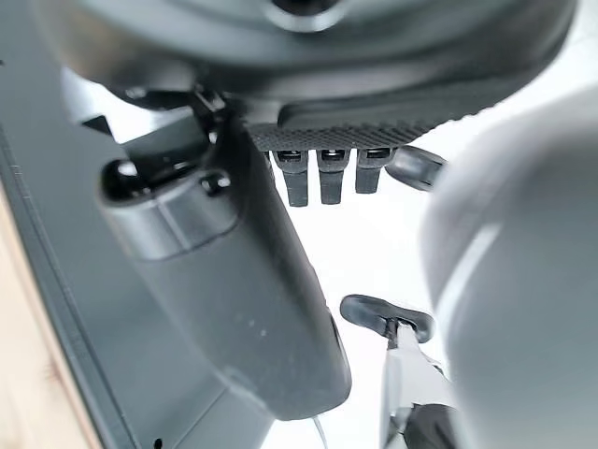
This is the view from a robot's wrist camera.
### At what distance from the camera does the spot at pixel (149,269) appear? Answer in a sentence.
The camera is separated from the spot at pixel (149,269) by 6.5 cm.

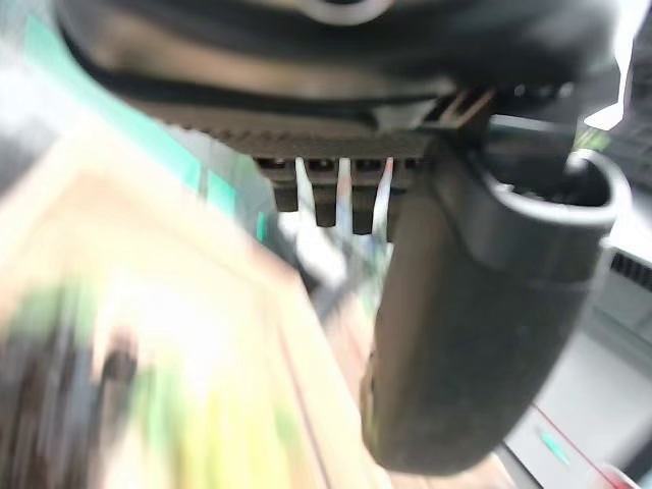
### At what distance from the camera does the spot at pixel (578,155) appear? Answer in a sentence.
The camera is separated from the spot at pixel (578,155) by 6.1 cm.

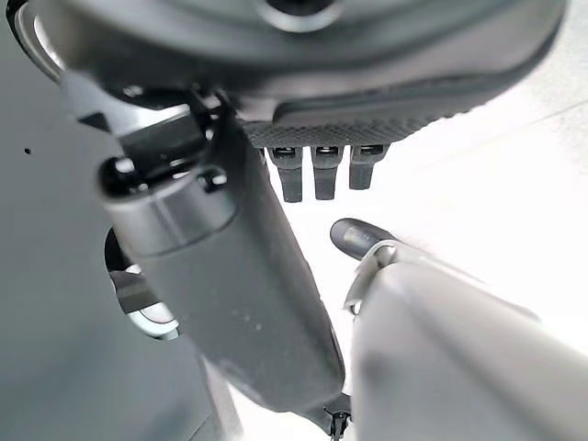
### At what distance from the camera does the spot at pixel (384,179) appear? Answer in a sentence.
The camera is separated from the spot at pixel (384,179) by 53.1 cm.

